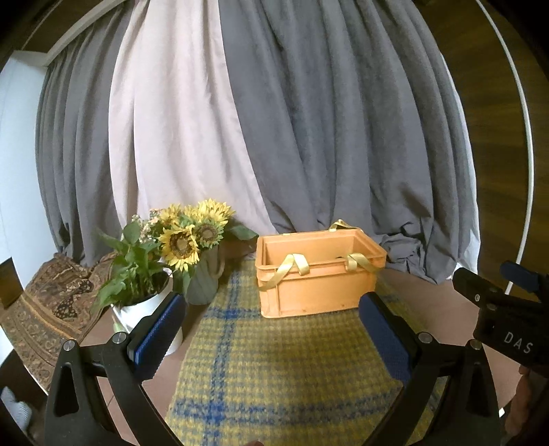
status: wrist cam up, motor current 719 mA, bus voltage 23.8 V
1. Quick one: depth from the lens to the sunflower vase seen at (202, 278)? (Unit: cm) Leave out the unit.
49.4
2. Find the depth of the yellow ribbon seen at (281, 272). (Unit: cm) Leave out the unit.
40.4
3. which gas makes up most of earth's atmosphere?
Nitrogen
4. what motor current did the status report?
719 mA
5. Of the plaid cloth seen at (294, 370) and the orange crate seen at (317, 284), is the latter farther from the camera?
Yes
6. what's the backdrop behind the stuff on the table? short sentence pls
Long grey and pale pink curtains hang behind the table.
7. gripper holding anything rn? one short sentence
No, the black gripper doesn't appear to be holding anything.
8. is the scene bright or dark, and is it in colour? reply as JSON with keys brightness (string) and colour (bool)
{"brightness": "bright", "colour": true}
